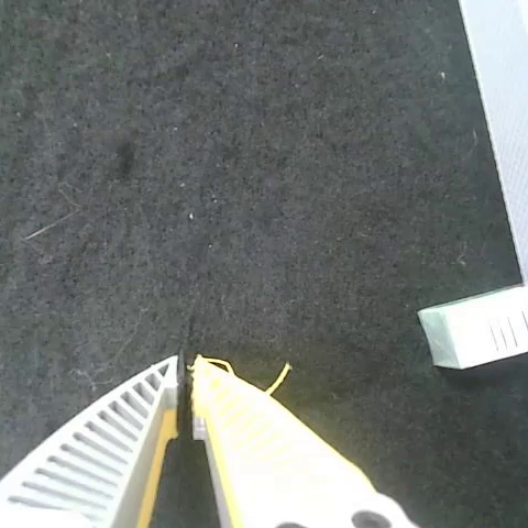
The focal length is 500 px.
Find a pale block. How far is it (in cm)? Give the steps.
Pixel: (480, 328)
Edge pixels: (477, 296), (493, 361)
Span in pixels = √((493 − 477)² + (361 − 296)²) = 67 px
Real span ≈ 1.9 cm
Depth = focal length × real span / span in pixels = 500 × 1.9 / 67 = 14.2 cm
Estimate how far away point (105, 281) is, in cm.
16.4
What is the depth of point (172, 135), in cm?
17.0
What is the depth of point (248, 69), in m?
0.17
